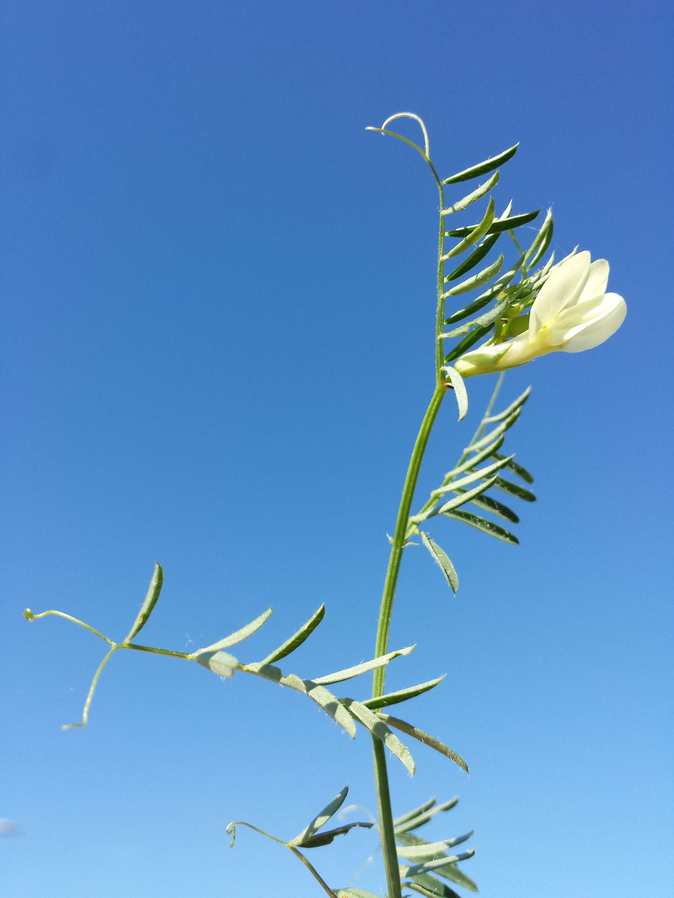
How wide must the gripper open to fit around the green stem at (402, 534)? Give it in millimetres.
around 2 mm
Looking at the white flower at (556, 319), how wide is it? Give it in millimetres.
around 12 mm
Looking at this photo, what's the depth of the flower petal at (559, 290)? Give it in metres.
around 0.159 m
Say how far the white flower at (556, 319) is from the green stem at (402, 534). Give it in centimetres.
around 4.4 cm
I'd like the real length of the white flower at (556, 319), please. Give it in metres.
around 0.028 m
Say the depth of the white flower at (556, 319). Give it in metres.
around 0.161 m
